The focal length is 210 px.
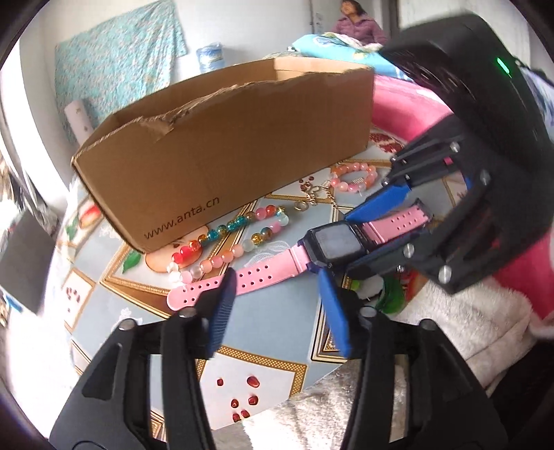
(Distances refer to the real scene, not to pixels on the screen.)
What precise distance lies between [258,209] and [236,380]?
14.3cm

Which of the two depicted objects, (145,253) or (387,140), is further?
(387,140)

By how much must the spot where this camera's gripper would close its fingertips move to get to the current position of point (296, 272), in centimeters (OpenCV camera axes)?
(1.3, 0.1, 1.7)

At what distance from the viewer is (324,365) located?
10.6 centimetres

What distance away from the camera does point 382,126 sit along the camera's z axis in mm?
350

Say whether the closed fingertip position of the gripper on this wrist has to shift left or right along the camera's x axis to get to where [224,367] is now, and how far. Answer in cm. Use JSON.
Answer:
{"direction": "left", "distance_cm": 3.5}

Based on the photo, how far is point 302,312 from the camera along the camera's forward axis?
133mm

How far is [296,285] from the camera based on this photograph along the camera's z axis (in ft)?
0.486

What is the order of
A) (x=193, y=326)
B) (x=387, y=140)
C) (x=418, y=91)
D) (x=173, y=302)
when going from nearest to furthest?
(x=193, y=326), (x=173, y=302), (x=387, y=140), (x=418, y=91)

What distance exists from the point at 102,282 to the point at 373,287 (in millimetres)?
251

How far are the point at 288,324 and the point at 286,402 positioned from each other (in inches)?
2.09

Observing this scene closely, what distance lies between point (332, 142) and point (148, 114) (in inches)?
10.85

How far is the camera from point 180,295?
0.146m

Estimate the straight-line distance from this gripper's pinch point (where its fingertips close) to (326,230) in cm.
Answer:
5.0

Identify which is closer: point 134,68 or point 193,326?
point 193,326

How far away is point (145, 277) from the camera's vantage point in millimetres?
160

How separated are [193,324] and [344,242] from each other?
10.8cm

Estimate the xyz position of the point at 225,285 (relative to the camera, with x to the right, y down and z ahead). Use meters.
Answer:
(-0.027, 0.033, 0.103)

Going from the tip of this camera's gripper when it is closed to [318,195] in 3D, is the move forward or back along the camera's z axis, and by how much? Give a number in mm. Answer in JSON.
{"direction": "forward", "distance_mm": 79}

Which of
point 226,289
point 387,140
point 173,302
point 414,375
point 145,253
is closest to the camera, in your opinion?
point 414,375

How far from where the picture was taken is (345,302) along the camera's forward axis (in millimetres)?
85

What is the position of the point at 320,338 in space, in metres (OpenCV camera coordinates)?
(0.026, 0.074, 0.119)

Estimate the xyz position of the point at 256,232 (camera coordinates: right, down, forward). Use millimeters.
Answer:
(-19, 9, 183)

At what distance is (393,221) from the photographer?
15.1 cm

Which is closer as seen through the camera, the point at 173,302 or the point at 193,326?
the point at 193,326

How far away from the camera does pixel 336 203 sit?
0.655 feet

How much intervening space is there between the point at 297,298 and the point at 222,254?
2.74 inches
